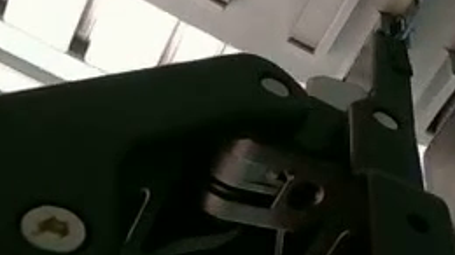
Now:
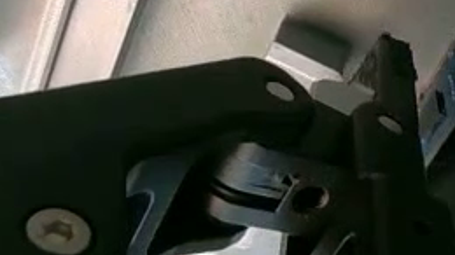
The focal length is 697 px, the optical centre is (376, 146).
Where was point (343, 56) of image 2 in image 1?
out of view
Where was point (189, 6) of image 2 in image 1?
out of view
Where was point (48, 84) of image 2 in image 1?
out of view
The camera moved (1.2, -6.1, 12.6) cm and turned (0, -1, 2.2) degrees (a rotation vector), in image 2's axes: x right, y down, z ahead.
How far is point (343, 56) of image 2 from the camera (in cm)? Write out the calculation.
In image 1: out of view, so can't triangulate
Depth by eye: about 16.1 cm
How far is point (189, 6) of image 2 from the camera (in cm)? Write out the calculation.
In image 1: out of view, so can't triangulate
Depth by eye: about 15.9 cm
